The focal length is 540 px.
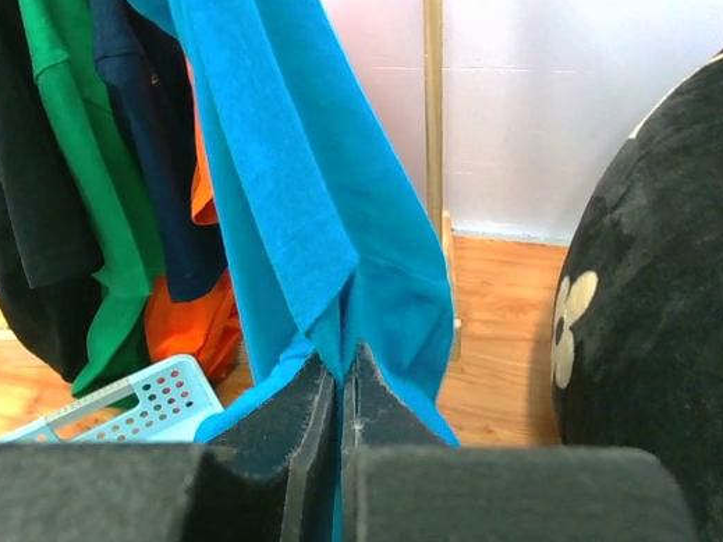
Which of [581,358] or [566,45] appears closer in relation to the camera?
[581,358]

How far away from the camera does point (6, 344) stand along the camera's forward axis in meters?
0.661

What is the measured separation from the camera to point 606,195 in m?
0.456

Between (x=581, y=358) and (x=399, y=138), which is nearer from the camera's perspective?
(x=581, y=358)

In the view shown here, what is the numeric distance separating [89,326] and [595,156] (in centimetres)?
64.7

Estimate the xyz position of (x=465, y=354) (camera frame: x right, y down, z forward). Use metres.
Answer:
(0.122, 0.098, 0.630)

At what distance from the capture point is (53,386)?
0.654 metres

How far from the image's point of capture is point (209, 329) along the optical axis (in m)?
0.550

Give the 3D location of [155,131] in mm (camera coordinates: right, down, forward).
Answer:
(-148, -100, 392)

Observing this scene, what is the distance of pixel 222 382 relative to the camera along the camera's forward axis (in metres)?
0.629

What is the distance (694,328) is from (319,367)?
0.795 feet

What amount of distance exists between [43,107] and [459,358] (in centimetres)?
46.7

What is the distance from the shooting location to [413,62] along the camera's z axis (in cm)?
71.8

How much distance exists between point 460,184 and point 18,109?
578mm

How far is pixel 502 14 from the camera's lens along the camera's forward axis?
0.650 meters

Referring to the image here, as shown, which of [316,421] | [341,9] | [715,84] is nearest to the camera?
[316,421]

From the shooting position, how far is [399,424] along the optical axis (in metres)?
0.087

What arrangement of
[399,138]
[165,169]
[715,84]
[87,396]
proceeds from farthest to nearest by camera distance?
[399,138]
[87,396]
[715,84]
[165,169]

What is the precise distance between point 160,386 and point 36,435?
0.381 ft

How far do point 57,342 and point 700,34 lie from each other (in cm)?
76.8

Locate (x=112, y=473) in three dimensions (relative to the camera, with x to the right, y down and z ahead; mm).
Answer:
(-15, 12, 33)

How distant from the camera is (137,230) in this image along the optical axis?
45.3 cm

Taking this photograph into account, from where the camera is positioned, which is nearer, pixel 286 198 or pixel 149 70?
pixel 286 198
